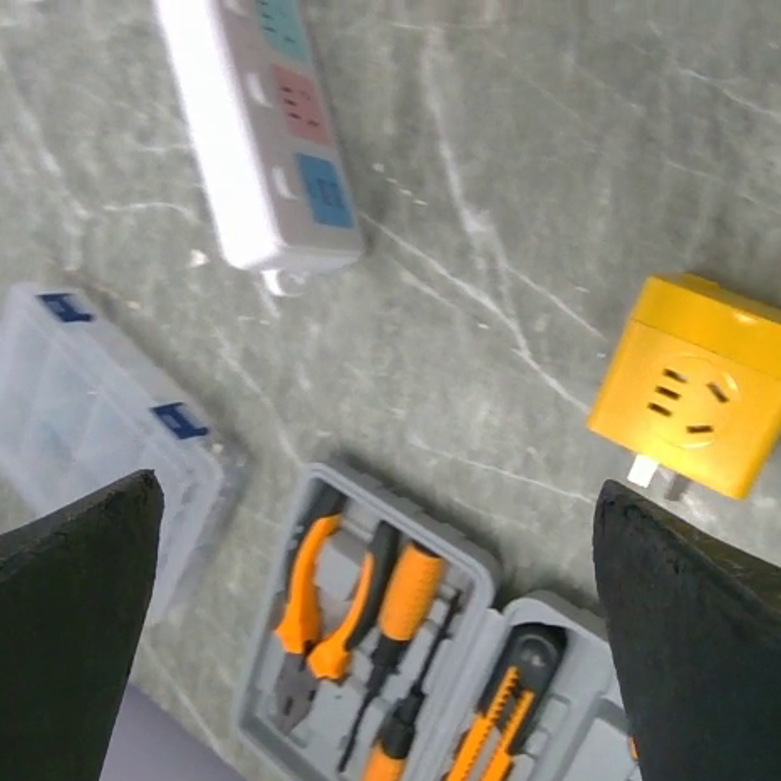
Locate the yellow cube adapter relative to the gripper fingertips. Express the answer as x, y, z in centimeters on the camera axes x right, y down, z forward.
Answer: [10.7, -3.5, 8.5]
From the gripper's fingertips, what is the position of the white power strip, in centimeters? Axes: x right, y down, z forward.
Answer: [-6.6, -17.2, 15.8]
